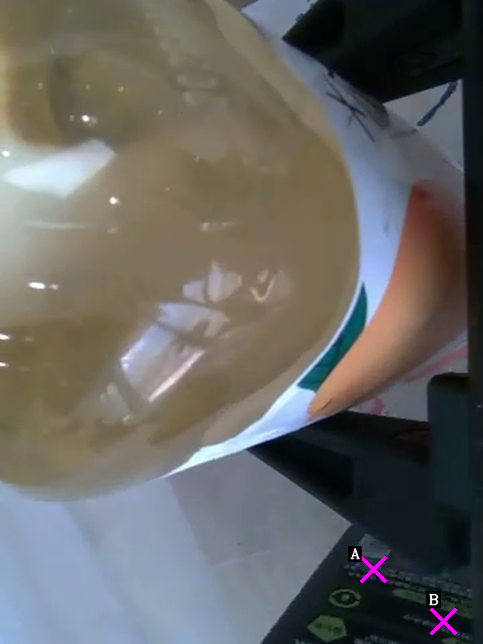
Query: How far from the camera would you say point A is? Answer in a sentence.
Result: From the lens, point A is about 126 mm away.
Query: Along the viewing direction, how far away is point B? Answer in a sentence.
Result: Point B appears at a camera distance of 106 mm.
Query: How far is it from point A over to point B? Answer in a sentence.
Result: Going straight from point A to point B covers 23 mm.
